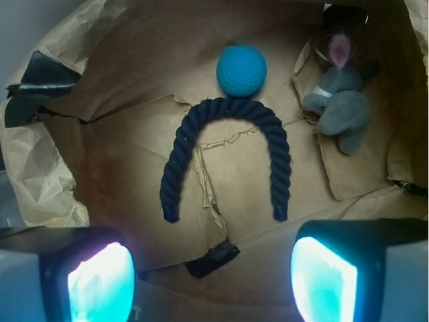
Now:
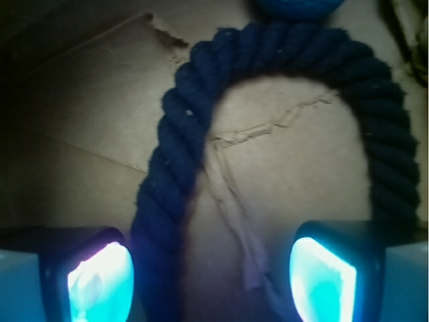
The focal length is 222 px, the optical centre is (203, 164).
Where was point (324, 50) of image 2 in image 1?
[247, 111]
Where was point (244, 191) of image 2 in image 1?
[210, 170]
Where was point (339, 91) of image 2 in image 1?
[259, 127]
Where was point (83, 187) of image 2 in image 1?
[141, 163]
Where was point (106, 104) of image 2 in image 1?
[152, 128]
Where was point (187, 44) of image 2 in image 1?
[189, 104]
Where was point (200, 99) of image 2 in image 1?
[190, 132]
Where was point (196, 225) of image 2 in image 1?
[187, 183]
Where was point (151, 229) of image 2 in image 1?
[169, 181]
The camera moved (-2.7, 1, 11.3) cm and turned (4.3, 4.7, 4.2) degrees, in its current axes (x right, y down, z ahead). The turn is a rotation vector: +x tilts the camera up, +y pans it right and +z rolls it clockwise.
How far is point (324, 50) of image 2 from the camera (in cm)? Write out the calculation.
Match in image 1: (247, 111)
Lens distortion: too large to triangulate
Estimated depth ≈ 7.9 cm
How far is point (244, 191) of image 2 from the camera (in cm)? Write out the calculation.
Match in image 1: (210, 170)
Lens distortion: small
Corrected for the turn = (210, 170) rotated by (-4.3, -4.7, -4.2) degrees = (193, 187)
Disparity in x = 193 − 244 = -51 px
Pixels from centre = 193 − 203 = -10 px
Depth = (focal length × move right − pixels from centre × move ahead) / disparity = (222 × (-2.7) − (-10) × 11.3) / (-51) = (-599.4 − (-113)) / (-51) = -486.4 / (-51) = 9.5 cm
